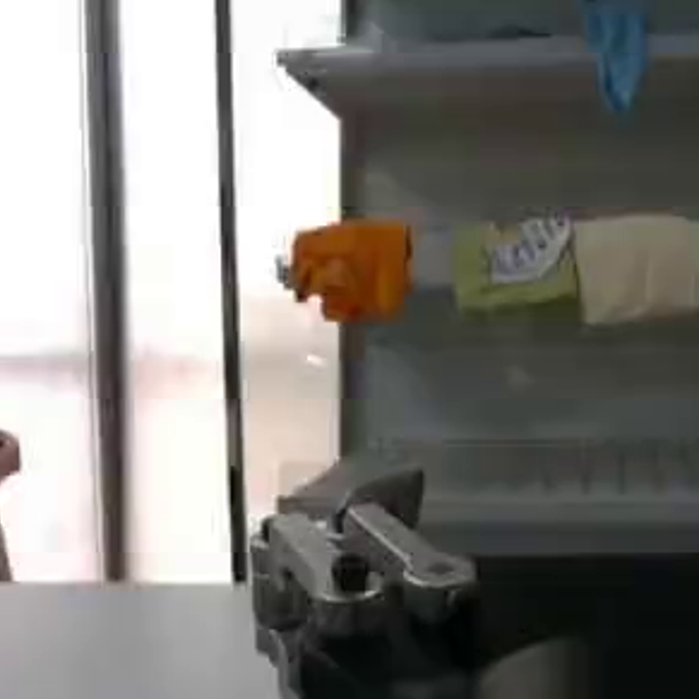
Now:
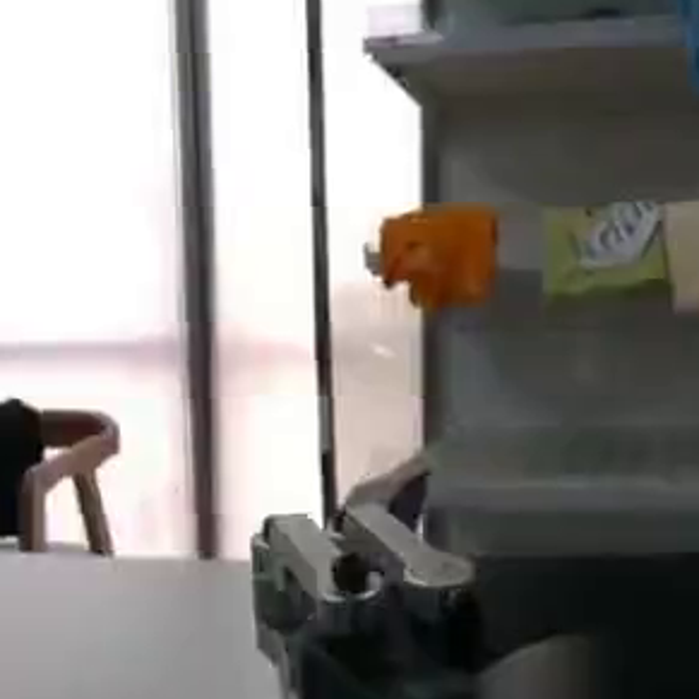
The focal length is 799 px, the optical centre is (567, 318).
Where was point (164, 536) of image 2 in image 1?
[70, 559]
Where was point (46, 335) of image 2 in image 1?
out of view
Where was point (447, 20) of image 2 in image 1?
[366, 35]
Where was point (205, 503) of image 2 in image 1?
[114, 523]
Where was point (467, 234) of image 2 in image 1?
[380, 248]
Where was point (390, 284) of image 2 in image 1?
[303, 298]
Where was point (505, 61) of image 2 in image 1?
[420, 77]
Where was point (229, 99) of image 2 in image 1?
[141, 106]
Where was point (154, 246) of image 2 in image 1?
[60, 255]
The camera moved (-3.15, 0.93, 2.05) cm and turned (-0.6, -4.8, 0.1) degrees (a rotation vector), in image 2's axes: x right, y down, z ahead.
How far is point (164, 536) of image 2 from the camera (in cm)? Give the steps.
Same point in image 1: (70, 559)
Lens distortion: small
With the camera's turn undone = (70, 559) rotated by (0.6, 4.8, -0.1) degrees = (160, 540)
Disparity in x = 160 − 164 = -4 px, too small to triangulate
Depth by eye ≈ 205.0 cm
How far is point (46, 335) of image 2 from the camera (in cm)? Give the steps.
Same point in image 1: out of view, so can't triangulate
Depth by eye ≈ 208.8 cm
